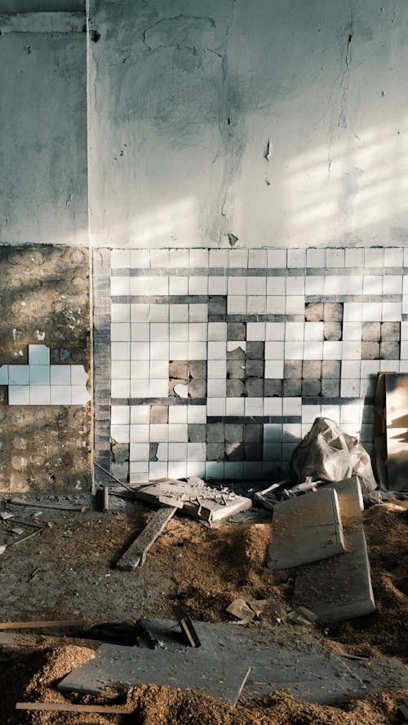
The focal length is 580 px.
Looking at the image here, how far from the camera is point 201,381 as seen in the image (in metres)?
5.04

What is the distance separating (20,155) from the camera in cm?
473

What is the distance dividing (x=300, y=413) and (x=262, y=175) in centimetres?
208

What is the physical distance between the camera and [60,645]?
2.61 metres

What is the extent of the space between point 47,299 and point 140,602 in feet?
8.52

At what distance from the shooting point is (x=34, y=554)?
3951 millimetres

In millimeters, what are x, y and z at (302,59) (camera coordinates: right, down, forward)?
(818, -2518, 4816)

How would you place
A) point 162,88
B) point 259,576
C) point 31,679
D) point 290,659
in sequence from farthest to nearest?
point 162,88, point 259,576, point 290,659, point 31,679

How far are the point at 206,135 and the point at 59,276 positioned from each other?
67.3 inches

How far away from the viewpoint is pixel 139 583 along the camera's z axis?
3.58m

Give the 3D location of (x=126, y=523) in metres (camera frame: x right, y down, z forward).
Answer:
(-0.60, 1.24, 4.45)

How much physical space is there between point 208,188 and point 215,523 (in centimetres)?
275

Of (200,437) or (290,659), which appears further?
(200,437)

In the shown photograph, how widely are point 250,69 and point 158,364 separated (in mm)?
2580

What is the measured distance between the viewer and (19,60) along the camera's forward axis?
15.3 ft

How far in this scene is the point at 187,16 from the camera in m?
4.74

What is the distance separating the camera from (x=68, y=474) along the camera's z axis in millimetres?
4961

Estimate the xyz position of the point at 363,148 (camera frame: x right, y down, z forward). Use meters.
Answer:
(1.36, -1.83, 4.95)

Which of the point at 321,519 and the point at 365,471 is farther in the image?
the point at 365,471

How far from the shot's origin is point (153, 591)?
348 centimetres

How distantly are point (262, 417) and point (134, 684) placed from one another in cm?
302

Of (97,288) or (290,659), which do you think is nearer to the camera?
(290,659)

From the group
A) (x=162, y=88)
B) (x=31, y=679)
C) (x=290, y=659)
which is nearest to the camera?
(x=31, y=679)
